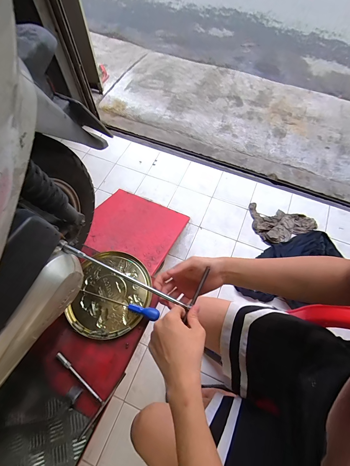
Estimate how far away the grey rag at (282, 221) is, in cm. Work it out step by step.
Endpoints: (248, 209), (317, 226)
Real span ≈ 36.0 cm
Span in pixels = sqrt((317 - 248)^2 + (226 - 209)^2) = 71 px
Focal length ≈ 240 px
Distance from the camera = focal length * real span / span in pixels = 240 * 36.0 / 71 = 121.7 cm
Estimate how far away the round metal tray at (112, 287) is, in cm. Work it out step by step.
Endpoints: (108, 251), (108, 340)
Real span ≈ 27.4 cm
Span in pixels = 340 - 251 = 89 px
Distance from the camera = focal length * real span / span in pixels = 240 * 27.4 / 89 = 73.9 cm
